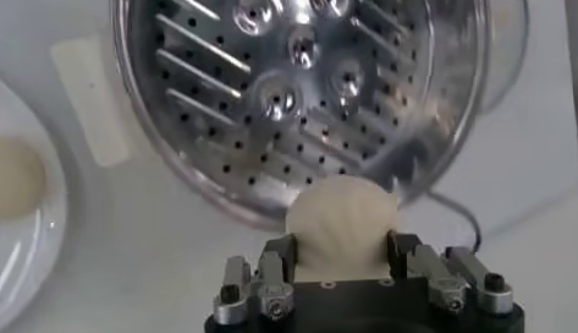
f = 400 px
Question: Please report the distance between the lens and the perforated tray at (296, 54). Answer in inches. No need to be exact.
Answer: 14

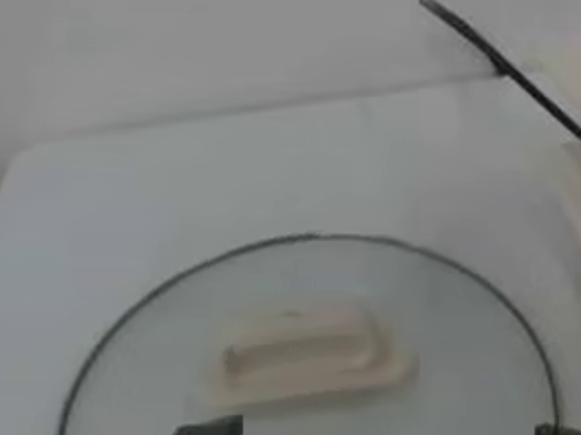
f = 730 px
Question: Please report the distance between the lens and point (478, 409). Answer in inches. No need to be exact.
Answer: 15

